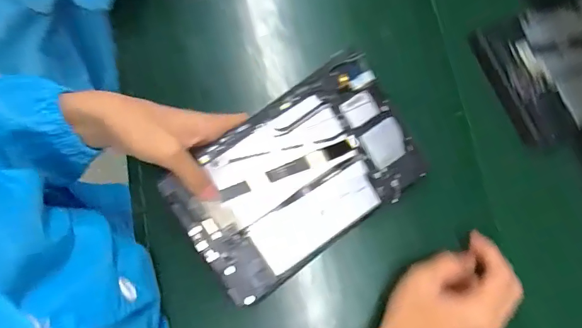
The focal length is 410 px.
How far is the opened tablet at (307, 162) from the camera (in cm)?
41.2
